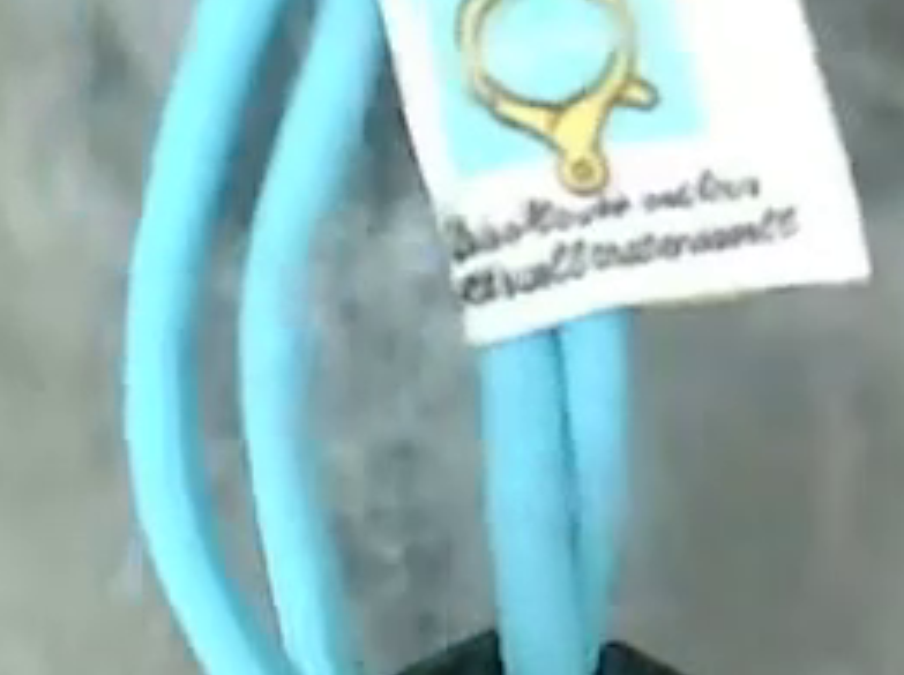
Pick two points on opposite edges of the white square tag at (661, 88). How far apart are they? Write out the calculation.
Actual size ≈ 2.9 cm
Edge pixels: (413, 142), (816, 55)
Size in the image = √((816 - 413)² + (142 - 55)²) = 412 px
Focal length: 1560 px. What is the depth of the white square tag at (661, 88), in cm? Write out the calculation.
Distance from the camera = focal length × actual size / size in the image = 1560 × 2.9 / 412 = 11.0 cm
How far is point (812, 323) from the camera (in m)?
0.130
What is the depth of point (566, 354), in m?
0.115
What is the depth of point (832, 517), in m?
0.137
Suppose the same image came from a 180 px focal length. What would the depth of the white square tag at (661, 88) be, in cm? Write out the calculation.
Distance from the camera = focal length × actual size / size in the image = 180 × 2.9 / 412 = 1.3 cm
